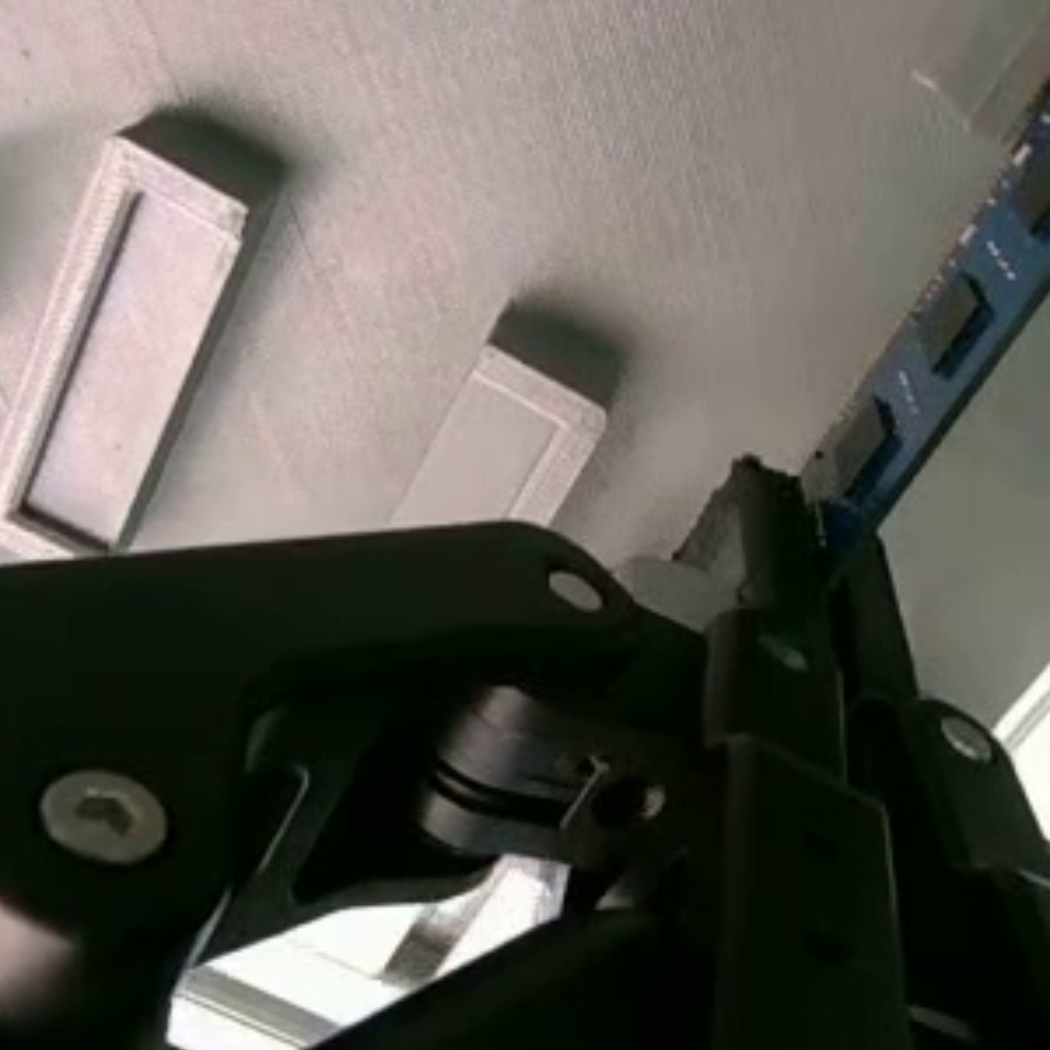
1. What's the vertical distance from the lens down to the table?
approx. 172 mm
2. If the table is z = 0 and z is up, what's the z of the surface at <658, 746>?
approx. 80 mm
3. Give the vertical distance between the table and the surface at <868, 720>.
approx. 63 mm
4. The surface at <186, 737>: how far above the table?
approx. 104 mm
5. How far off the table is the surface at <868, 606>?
approx. 45 mm
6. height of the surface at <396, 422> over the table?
approx. 0 mm
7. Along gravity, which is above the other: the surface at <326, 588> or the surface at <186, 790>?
the surface at <186, 790>
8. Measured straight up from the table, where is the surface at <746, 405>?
approx. 0 mm
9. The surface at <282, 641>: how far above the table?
approx. 91 mm
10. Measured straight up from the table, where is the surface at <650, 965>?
approx. 107 mm
